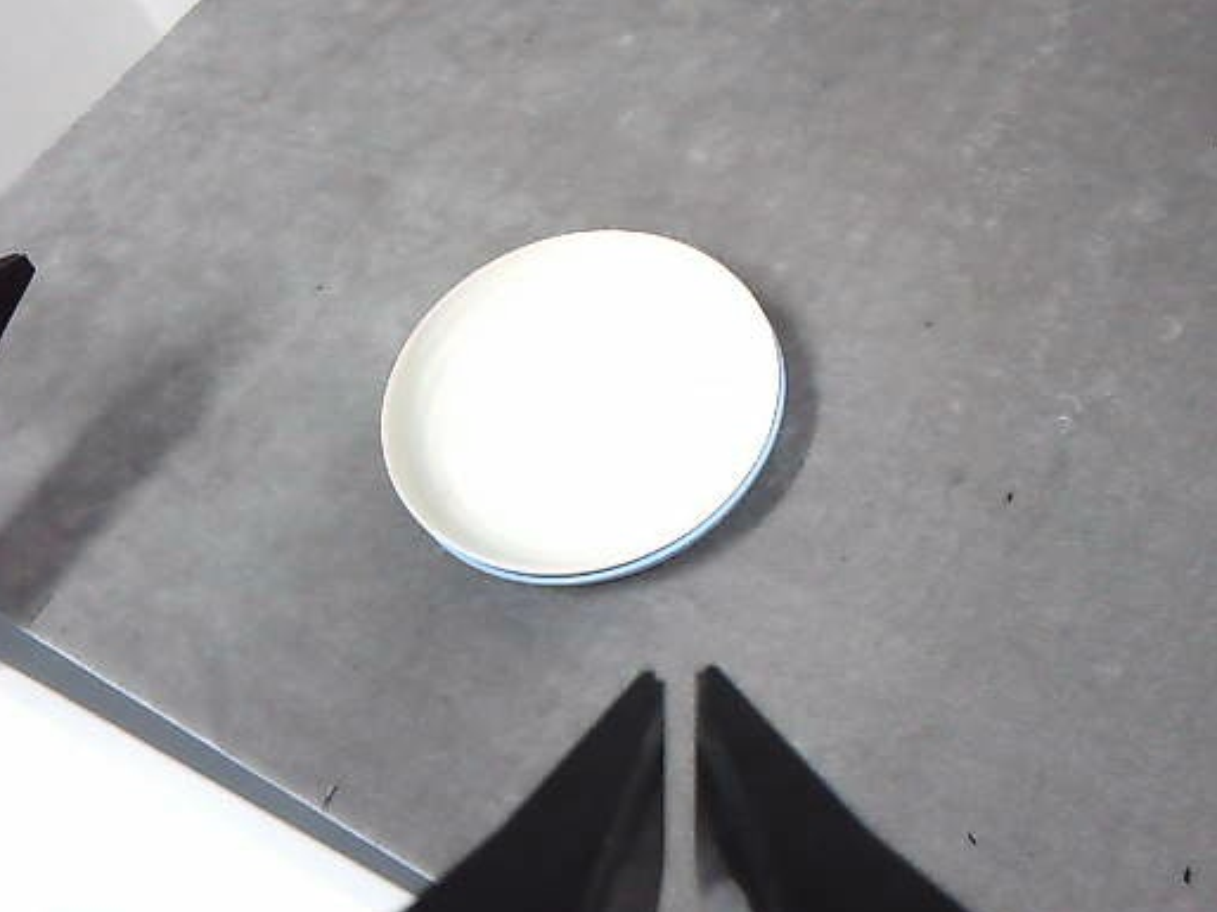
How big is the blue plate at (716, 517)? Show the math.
True span ≈ 20.4 cm
Opposite edges: (442, 548), (725, 265)
Span in pixels = √((725 − 442)² + (548 − 265)²) = 400 px
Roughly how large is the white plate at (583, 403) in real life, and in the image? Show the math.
True span ≈ 20.3 cm
Opposite edges: (402, 499), (766, 317)
Span in pixels = √((766 − 402)² + (499 − 317)²) = 407 px
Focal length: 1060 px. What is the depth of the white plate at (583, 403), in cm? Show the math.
Depth = focal length × true span / span in pixels = 1060 × 20.3 / 407 = 52.9 cm
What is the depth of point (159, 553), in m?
0.578
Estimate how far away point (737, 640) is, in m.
0.471
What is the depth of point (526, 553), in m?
0.505
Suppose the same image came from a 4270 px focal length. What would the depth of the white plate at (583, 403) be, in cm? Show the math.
Depth = focal length × true span / span in pixels = 4270 × 20.3 / 407 = 213.0 cm
